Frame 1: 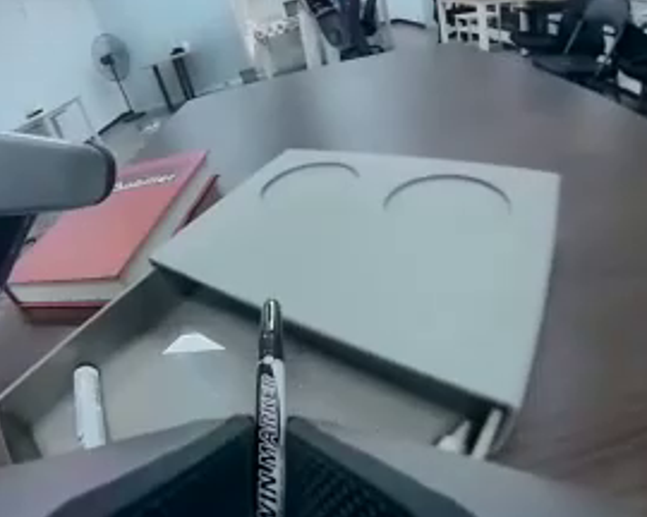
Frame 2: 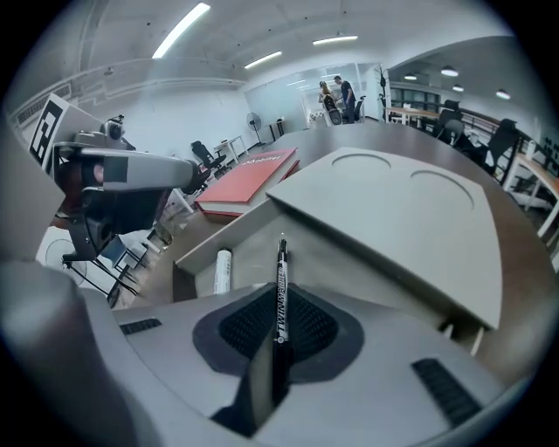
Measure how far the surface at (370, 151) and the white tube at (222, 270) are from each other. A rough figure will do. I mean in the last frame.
270 millimetres.
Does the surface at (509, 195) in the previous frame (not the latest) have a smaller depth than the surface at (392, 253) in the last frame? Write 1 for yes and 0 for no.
0
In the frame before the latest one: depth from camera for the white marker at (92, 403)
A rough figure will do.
186 millimetres.
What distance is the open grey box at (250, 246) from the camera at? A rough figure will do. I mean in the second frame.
165 millimetres.
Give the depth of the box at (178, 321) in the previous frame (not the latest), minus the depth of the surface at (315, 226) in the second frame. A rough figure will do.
94 millimetres.
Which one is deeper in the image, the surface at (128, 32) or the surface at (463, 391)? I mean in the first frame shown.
The surface at (128, 32).
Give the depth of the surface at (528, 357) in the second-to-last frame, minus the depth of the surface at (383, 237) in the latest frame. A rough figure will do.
60 millimetres.
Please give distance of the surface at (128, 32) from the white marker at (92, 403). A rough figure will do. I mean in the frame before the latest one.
5993 millimetres.
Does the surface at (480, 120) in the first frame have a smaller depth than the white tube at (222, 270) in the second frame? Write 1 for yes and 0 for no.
0
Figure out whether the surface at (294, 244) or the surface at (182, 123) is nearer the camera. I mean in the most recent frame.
The surface at (294, 244).
